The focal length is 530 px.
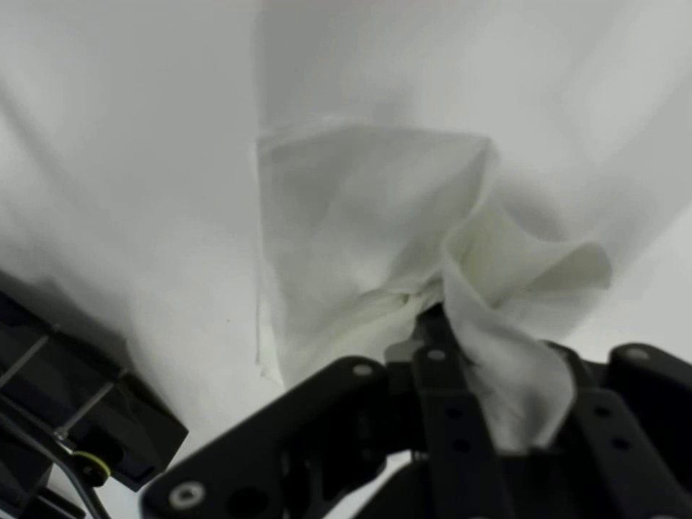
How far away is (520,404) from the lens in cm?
11.0

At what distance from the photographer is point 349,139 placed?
15.7cm

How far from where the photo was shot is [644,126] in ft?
0.431

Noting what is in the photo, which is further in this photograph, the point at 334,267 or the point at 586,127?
the point at 334,267

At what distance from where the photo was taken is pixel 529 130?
0.460 feet

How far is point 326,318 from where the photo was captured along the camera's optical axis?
7.32 inches

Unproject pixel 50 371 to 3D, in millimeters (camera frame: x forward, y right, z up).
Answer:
(212, -117, -45)

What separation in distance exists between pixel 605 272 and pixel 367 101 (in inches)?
3.32

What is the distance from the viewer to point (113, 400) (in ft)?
0.735

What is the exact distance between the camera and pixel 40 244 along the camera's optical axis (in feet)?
0.721

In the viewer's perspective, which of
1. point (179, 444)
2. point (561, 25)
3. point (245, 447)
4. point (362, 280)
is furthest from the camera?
point (179, 444)

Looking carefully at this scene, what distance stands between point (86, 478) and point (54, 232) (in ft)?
0.354

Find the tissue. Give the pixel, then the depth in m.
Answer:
(352, 208), 0.166 m

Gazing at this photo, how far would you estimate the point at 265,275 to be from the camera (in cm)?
18.8

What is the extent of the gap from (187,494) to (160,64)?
128mm

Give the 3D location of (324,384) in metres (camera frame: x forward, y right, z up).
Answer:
(0.115, -0.005, -0.027)

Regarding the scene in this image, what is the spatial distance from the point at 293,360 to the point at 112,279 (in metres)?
0.084

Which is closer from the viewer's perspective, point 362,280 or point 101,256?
point 362,280
